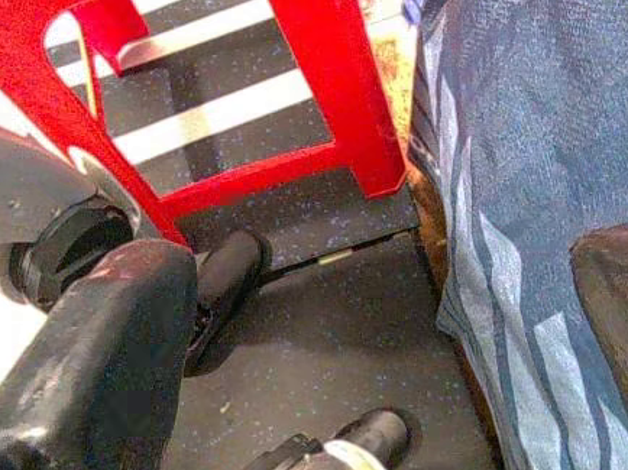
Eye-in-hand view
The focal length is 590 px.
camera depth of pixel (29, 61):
39.5 centimetres
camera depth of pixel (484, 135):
33.3 centimetres
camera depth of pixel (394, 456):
58.9 centimetres
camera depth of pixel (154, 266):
8.1 centimetres
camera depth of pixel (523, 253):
31.8 centimetres
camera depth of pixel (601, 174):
24.1 centimetres
